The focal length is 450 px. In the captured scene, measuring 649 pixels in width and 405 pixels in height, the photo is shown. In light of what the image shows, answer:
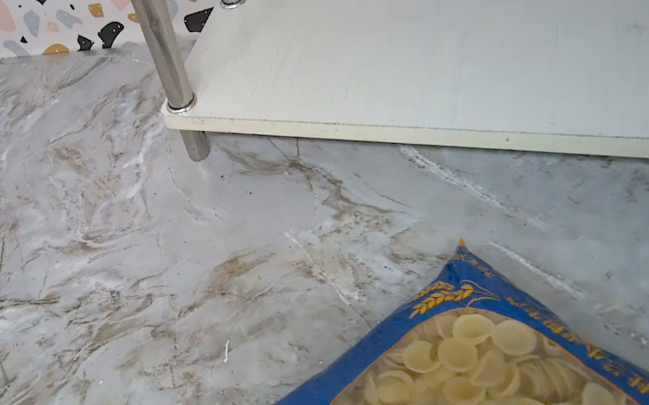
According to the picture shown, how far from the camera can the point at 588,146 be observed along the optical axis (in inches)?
14.97

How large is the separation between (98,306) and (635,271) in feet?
1.362

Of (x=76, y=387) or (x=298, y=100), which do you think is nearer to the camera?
(x=76, y=387)

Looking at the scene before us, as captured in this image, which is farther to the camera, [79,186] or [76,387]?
[79,186]

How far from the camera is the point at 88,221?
437 millimetres

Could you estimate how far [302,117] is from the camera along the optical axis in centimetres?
41.1

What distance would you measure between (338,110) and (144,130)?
0.805 ft

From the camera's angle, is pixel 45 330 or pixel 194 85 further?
pixel 194 85

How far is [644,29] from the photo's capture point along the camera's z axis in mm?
436

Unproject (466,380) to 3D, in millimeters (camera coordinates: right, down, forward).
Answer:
(78, 98, 282)

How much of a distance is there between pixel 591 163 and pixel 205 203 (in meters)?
0.324

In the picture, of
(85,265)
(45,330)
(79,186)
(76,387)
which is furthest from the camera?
(79,186)

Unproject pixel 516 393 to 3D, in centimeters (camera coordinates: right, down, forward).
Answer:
(10.0, 9.9, 27.3)

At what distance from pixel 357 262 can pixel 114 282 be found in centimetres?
22.1

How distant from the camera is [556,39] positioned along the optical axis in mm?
439

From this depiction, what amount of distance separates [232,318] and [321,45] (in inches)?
10.22

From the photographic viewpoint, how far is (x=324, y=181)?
452mm

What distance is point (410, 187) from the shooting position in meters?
0.442

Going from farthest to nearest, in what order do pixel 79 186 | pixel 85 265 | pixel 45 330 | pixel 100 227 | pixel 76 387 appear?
pixel 79 186, pixel 100 227, pixel 85 265, pixel 45 330, pixel 76 387

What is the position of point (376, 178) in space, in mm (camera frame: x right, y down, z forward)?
(42, -18, 450)

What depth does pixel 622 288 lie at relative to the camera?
37.7 centimetres

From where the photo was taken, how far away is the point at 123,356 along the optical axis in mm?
344

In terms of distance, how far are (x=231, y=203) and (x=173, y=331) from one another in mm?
136
